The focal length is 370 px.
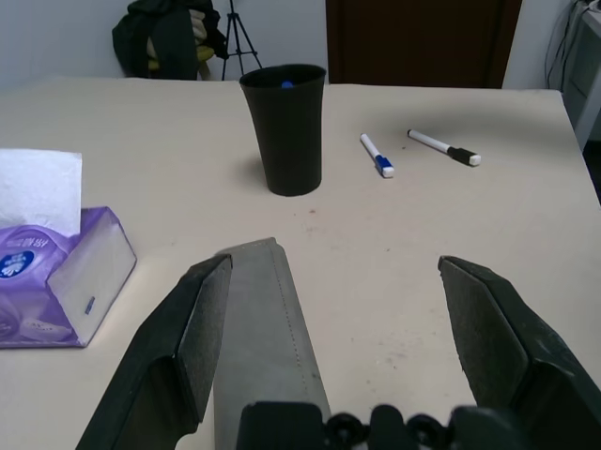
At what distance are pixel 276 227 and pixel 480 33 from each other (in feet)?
6.25

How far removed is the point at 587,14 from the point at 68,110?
1.87m

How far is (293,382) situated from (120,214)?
0.946ft

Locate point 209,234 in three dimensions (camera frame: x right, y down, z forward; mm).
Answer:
(-85, 9, 344)

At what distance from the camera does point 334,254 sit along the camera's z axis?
305mm

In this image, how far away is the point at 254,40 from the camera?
7.253ft

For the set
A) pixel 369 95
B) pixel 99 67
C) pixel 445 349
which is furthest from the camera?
pixel 99 67

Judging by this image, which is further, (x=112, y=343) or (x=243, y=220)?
(x=243, y=220)

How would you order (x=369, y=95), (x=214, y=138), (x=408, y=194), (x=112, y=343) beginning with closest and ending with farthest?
(x=112, y=343)
(x=408, y=194)
(x=214, y=138)
(x=369, y=95)

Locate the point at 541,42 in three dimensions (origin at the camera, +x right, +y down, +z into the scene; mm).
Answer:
(1140, -867, 1724)

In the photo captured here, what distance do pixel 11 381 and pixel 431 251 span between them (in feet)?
1.01

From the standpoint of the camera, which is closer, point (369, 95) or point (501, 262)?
point (501, 262)

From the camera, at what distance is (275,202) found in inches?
14.84

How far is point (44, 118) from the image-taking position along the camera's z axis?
68.9cm

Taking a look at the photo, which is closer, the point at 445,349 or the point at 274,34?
the point at 445,349

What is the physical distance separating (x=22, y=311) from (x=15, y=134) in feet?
1.80

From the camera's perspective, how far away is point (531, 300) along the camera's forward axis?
0.810 ft

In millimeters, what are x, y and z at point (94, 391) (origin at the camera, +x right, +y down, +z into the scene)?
(-127, 103, 223)

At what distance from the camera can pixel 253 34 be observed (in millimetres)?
2188

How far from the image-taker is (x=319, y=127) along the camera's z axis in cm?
35.9

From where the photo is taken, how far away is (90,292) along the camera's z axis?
25.9 cm

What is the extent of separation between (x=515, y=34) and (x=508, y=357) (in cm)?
214.1

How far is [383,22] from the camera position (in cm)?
186.1
